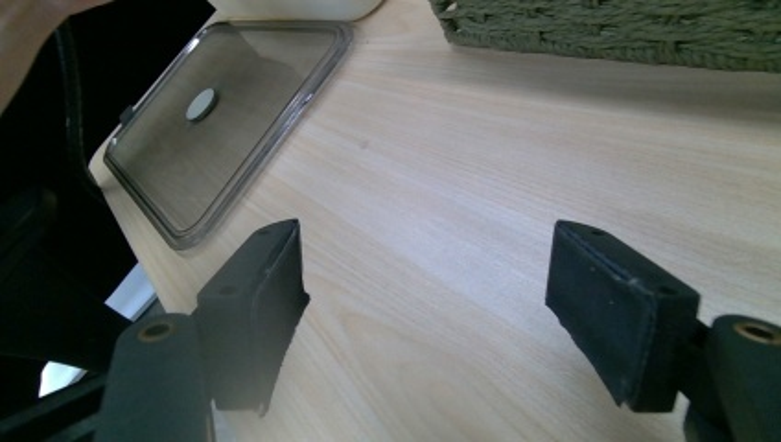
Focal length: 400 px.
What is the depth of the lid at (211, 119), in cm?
34.6
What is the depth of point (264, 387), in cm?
7.5
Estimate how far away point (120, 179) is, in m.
0.379
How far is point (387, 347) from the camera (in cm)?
16.1
